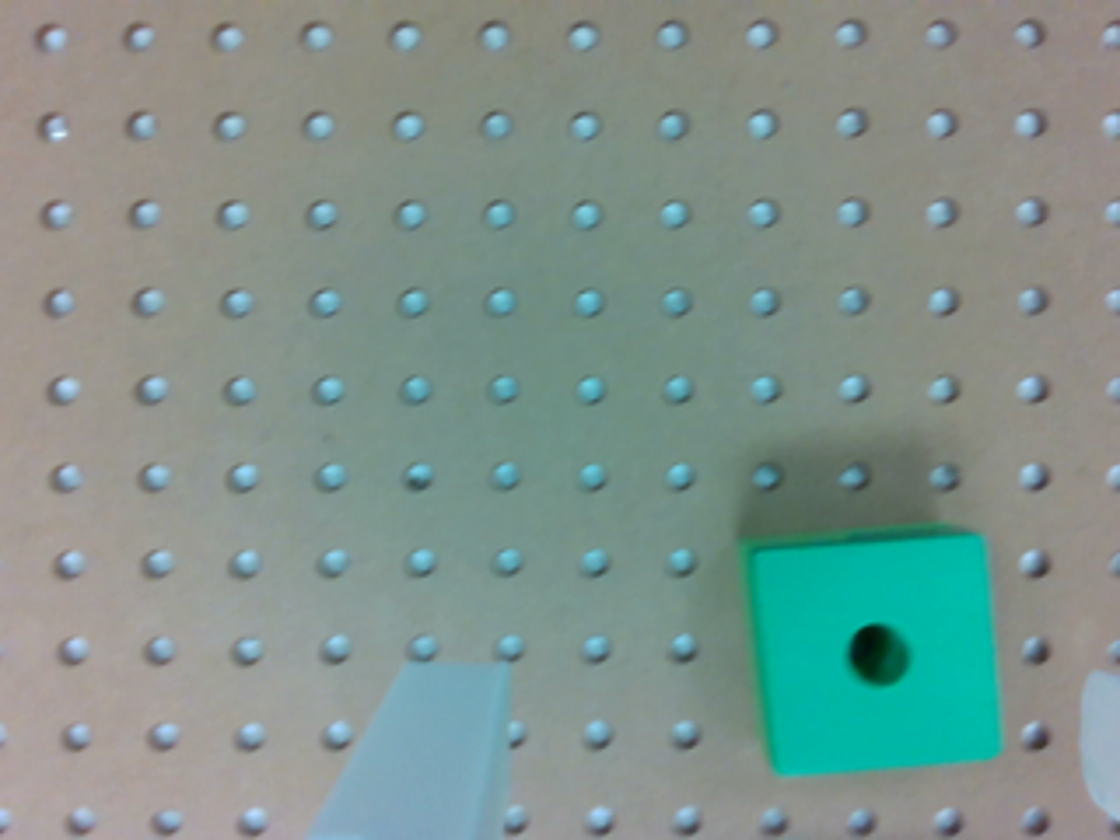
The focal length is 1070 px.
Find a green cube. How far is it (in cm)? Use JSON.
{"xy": [873, 621], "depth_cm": 35.8}
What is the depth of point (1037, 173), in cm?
39.2
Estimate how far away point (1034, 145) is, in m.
0.392
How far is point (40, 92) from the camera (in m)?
0.392
